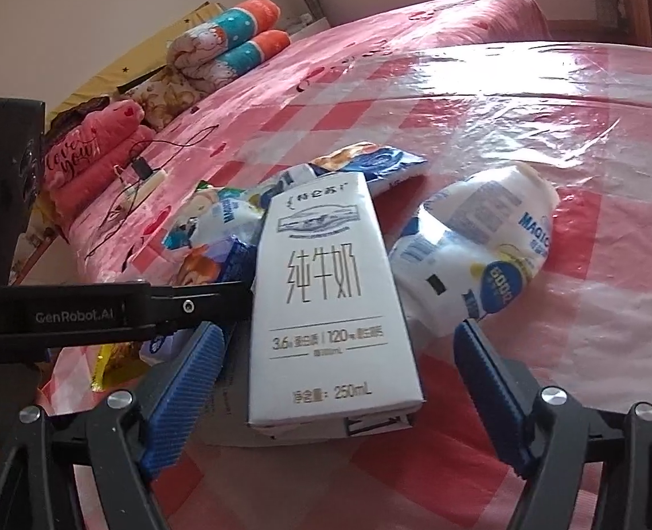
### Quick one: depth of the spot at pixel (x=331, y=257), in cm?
13.9 cm

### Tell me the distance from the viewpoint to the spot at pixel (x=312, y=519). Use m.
0.115 m

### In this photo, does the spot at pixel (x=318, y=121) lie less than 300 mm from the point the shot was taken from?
nope

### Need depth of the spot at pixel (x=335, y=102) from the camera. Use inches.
14.8 in

